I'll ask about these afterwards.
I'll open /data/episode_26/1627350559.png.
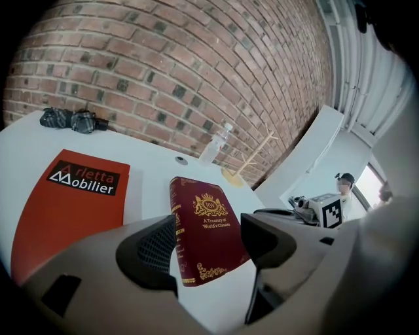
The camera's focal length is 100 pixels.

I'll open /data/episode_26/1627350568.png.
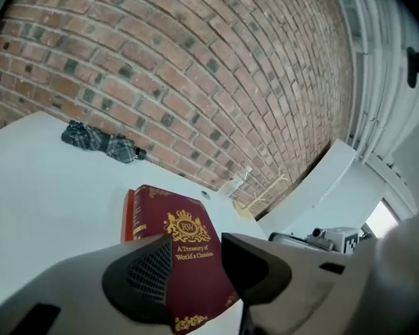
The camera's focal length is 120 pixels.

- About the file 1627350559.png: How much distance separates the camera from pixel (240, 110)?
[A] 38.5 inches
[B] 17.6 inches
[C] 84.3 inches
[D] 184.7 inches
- [B] 17.6 inches
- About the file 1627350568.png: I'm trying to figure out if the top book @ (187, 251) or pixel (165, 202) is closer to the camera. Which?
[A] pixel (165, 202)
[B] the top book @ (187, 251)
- [B] the top book @ (187, 251)
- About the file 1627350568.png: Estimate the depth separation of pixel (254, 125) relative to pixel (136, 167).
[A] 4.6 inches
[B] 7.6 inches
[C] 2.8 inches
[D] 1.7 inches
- [B] 7.6 inches
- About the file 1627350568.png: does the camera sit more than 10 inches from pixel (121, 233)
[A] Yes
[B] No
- [B] No
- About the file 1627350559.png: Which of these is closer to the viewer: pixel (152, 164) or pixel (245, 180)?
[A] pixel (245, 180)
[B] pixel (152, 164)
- [B] pixel (152, 164)
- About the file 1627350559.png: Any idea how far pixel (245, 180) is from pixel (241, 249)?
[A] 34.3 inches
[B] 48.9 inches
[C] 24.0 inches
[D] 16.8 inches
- [A] 34.3 inches
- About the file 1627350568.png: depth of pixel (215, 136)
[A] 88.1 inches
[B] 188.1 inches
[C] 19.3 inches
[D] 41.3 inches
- [C] 19.3 inches
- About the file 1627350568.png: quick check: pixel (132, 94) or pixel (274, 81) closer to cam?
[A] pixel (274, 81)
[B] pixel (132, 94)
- [B] pixel (132, 94)
